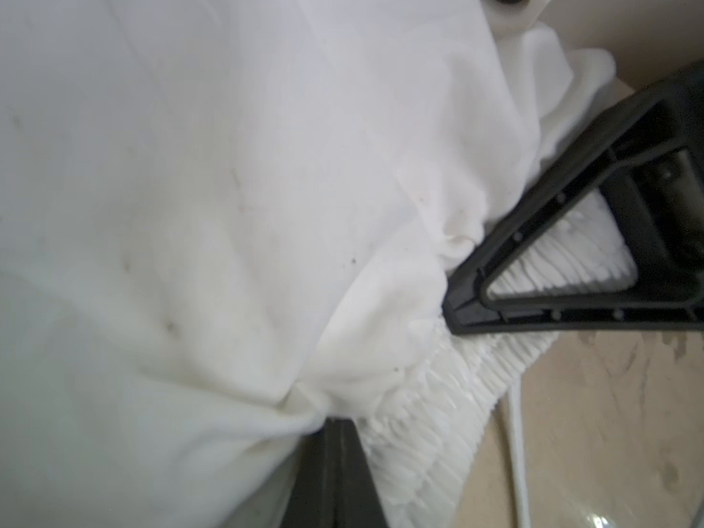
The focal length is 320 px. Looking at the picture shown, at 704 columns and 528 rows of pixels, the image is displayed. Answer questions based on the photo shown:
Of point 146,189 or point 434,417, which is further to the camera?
point 434,417

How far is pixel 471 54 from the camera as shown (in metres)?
0.093

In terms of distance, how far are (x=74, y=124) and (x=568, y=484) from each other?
20.2 centimetres

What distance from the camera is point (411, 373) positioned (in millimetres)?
99

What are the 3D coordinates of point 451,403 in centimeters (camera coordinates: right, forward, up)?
(3.1, 10.3, -4.1)

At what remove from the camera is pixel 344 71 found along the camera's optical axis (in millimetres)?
85

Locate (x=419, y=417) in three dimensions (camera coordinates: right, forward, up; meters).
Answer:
(0.020, 0.099, -0.044)

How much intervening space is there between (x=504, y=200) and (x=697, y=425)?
0.169 metres

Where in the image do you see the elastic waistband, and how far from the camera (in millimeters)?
(429,422), 99 millimeters

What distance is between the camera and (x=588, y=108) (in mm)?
111

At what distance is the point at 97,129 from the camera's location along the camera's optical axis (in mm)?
76

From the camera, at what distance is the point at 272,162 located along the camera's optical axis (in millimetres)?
77

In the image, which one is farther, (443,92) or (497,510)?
(497,510)

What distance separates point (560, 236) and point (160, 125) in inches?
4.96

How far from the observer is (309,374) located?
9.1cm

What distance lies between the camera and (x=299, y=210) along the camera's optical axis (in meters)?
0.080

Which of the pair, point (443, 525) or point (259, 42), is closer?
point (259, 42)

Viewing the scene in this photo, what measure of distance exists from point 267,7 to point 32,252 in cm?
8.0
